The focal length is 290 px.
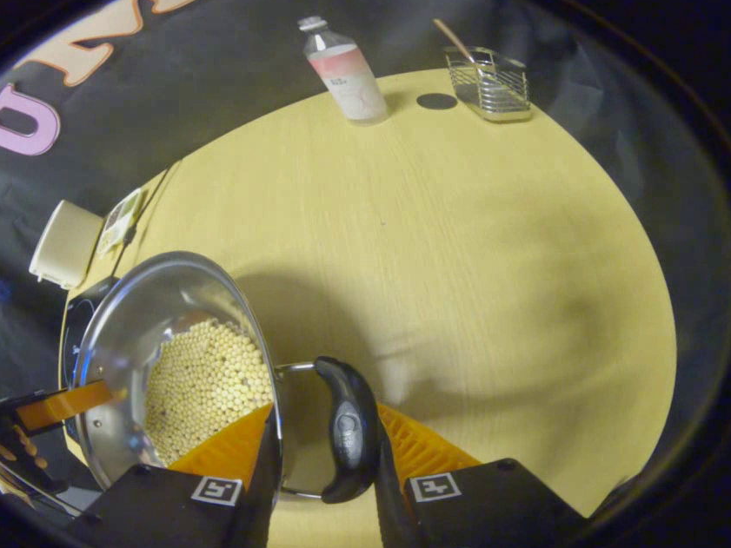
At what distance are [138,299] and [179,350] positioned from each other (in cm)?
7.2

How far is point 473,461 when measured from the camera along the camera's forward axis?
80 millimetres

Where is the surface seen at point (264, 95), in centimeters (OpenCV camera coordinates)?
(-15.1, -35.2, 36.0)

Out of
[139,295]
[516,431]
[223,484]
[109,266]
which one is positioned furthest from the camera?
[109,266]

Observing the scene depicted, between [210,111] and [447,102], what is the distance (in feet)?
1.282

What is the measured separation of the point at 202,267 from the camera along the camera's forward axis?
17.2 cm

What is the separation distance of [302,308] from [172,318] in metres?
0.131

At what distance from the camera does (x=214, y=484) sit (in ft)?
0.172

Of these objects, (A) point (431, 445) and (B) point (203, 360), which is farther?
(B) point (203, 360)

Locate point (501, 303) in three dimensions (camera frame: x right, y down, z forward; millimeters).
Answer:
(103, 23, 192)

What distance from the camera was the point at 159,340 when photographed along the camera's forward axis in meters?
0.224

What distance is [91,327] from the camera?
0.594ft

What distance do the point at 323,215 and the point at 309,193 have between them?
0.147 ft

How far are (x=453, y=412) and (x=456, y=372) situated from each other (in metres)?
0.033

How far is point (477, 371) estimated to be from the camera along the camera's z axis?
0.177m

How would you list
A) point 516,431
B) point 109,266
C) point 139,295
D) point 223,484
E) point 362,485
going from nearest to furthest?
1. point 223,484
2. point 362,485
3. point 516,431
4. point 139,295
5. point 109,266

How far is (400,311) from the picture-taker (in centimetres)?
21.2

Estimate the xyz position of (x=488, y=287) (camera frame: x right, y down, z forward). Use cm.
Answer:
(9.5, 1.0, 20.0)

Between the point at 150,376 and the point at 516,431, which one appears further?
the point at 150,376

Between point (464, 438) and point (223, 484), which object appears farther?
point (464, 438)

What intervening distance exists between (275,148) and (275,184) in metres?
0.089

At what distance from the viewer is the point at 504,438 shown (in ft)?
0.489

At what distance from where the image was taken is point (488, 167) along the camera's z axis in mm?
241
